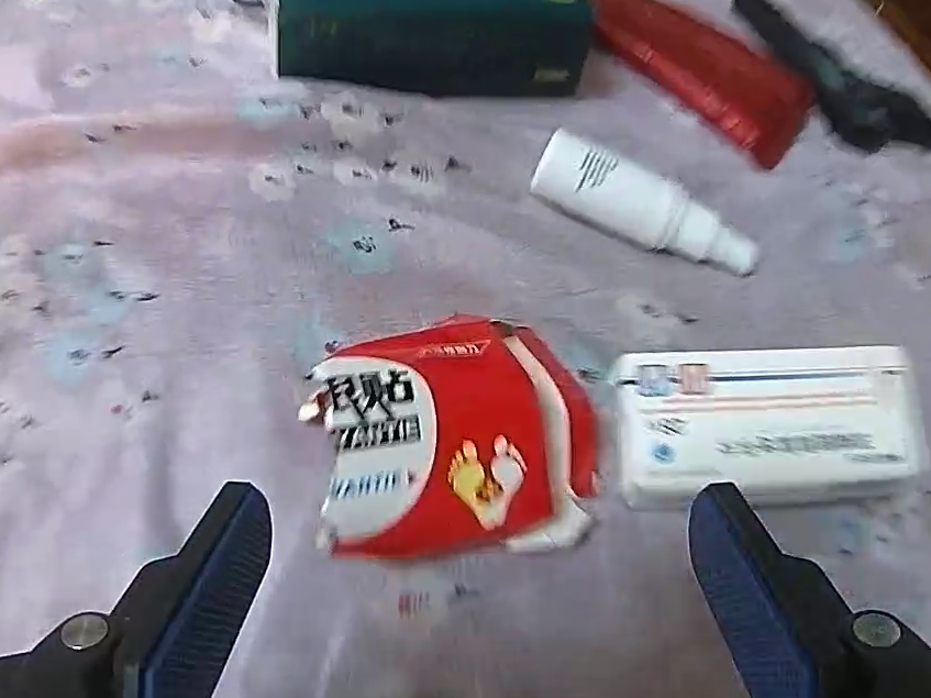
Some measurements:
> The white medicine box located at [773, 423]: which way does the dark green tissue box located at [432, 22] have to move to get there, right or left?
right
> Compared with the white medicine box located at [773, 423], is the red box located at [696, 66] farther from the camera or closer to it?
farther
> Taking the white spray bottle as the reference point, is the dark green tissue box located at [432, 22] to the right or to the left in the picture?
left
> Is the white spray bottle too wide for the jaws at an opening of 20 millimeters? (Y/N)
Y
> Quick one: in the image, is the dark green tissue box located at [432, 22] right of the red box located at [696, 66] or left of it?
left
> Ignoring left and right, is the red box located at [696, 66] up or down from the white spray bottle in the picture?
up
